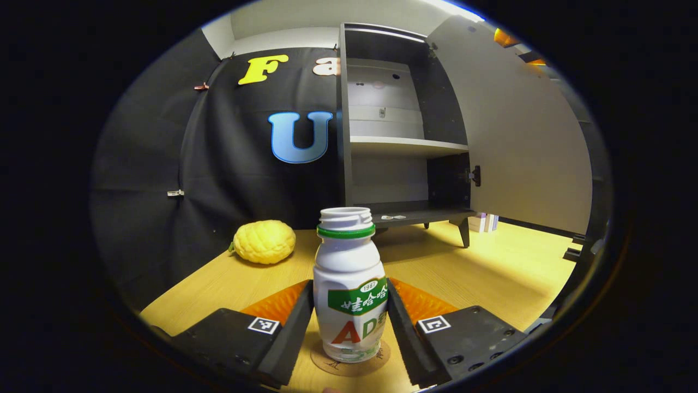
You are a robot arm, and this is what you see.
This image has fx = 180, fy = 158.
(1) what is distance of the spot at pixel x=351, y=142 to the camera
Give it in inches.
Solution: approximately 13 in
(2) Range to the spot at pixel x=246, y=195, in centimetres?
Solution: approximately 72 cm
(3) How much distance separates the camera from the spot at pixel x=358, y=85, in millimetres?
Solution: approximately 602 mm
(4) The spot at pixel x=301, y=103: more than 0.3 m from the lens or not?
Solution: yes
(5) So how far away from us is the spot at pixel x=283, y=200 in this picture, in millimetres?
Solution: approximately 760 mm
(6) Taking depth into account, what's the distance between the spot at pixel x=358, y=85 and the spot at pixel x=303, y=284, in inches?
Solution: approximately 31 in
